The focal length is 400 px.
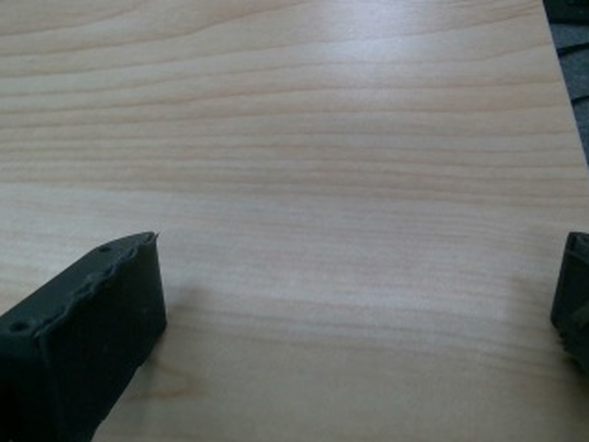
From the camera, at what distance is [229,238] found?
0.108 metres

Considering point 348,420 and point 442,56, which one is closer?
point 348,420

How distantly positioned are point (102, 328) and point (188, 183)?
0.056m

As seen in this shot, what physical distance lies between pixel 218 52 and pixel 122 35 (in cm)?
3.7

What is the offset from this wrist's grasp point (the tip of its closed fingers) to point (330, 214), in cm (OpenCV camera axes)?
(-0.7, -1.0, -0.2)

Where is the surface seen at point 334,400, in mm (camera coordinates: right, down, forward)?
(9, 40, 88)

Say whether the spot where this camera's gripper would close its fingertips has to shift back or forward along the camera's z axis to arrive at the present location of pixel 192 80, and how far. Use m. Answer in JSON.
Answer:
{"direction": "forward", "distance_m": 0.024}

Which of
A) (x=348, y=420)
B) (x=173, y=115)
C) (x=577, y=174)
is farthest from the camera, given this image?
(x=173, y=115)

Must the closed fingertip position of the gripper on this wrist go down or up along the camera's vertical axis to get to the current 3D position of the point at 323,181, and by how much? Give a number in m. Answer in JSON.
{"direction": "up", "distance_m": 0.020}

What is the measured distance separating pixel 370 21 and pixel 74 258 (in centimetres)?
12.4

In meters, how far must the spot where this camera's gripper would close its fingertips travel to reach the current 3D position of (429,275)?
0.022

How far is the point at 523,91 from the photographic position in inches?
4.88

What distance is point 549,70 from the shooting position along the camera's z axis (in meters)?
0.127

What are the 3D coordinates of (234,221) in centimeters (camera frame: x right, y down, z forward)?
(-1.6, 0.0, 11.0)

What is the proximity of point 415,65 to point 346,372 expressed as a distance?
101 mm

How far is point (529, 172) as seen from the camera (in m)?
0.110

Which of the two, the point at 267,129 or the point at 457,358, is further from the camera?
the point at 267,129

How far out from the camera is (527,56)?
13.1 cm

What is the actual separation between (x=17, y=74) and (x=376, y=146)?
124mm

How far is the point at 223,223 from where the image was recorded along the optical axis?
110mm

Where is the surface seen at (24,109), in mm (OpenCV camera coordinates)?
(-87, -36, 135)

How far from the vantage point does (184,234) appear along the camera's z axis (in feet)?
0.359

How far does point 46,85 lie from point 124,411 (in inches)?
4.32

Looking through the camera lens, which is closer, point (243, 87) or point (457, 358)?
point (457, 358)

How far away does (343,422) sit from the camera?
0.086m

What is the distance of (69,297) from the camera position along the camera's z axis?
0.064 m

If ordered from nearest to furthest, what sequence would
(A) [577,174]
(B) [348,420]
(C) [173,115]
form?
1. (B) [348,420]
2. (A) [577,174]
3. (C) [173,115]
